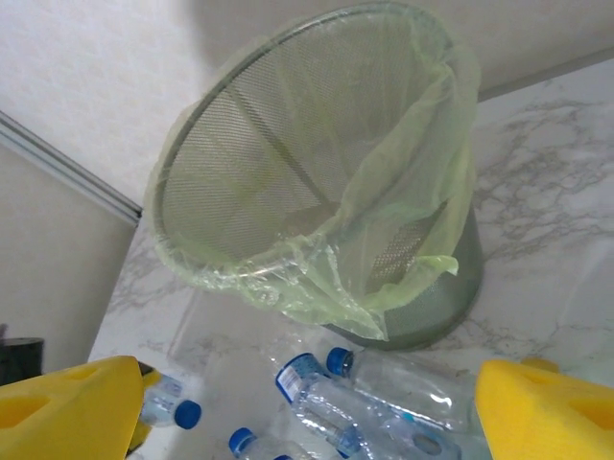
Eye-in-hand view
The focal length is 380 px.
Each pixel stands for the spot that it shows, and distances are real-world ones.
(1) distance pixel (89,338) and pixel (200,168)
Solution: about 64.2 cm
(2) depth of pixel (200,168)
Solution: about 38.0 cm
(3) If I'm looking through this camera, how far away is pixel (315,62)?
Solution: about 37.6 cm
